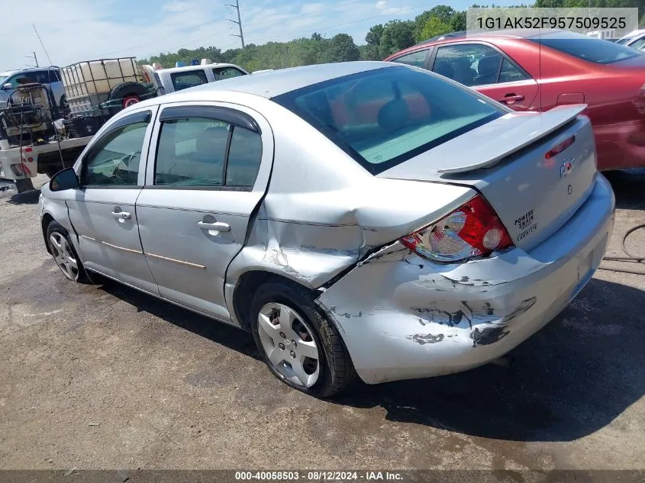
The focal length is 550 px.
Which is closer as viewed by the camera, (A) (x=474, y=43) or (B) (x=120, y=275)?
(B) (x=120, y=275)

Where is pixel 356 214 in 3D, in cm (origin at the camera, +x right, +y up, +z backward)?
(15, 12, -235)

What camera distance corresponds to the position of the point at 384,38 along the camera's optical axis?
238ft

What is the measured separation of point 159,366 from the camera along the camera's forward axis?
359 centimetres

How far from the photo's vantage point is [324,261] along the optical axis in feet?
8.25

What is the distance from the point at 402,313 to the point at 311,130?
3.25 ft

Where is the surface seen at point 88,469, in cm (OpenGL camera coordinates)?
(-116, -113, -271)

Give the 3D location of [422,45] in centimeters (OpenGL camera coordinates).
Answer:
(116, 228, -636)

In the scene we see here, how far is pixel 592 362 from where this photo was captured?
2.94 metres

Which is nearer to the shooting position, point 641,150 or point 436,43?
point 641,150

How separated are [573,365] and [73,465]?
264 centimetres

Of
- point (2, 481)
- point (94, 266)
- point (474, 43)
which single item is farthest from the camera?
point (474, 43)

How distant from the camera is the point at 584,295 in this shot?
11.9ft

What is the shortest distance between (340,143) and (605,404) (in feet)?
5.82

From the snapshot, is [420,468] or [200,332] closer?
[420,468]

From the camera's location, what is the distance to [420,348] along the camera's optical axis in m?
2.34

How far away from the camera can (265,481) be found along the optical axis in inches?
97.6

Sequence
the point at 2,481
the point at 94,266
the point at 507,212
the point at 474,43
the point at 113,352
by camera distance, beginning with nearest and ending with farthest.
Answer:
1. the point at 507,212
2. the point at 2,481
3. the point at 113,352
4. the point at 94,266
5. the point at 474,43

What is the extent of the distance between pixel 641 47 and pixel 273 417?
40.9 feet

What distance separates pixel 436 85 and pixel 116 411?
8.98 feet

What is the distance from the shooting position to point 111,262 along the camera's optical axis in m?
4.20

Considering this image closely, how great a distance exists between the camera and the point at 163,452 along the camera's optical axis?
2756 millimetres

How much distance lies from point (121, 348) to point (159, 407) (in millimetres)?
927
